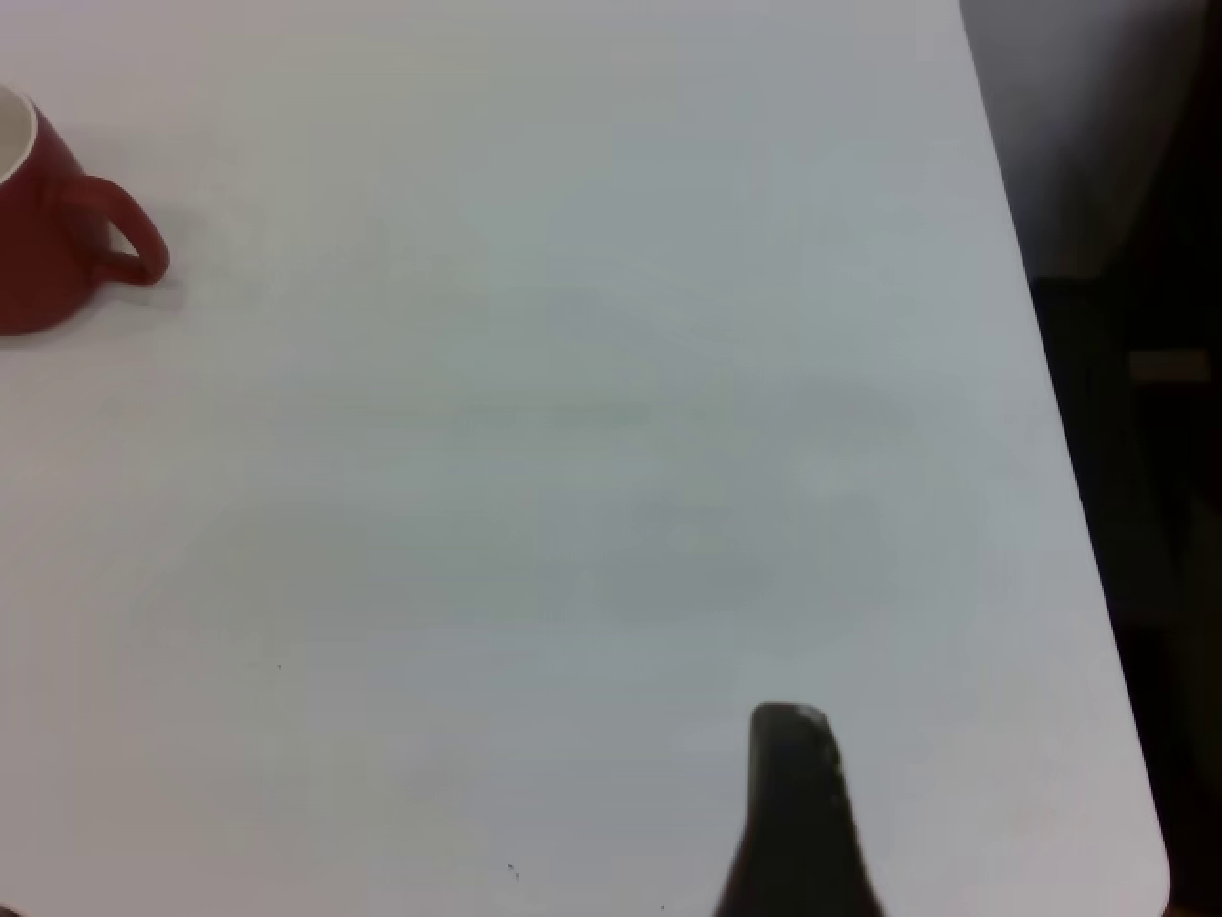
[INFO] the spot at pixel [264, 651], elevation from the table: 0 centimetres
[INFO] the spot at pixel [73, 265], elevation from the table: 3 centimetres
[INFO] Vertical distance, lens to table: 46 centimetres
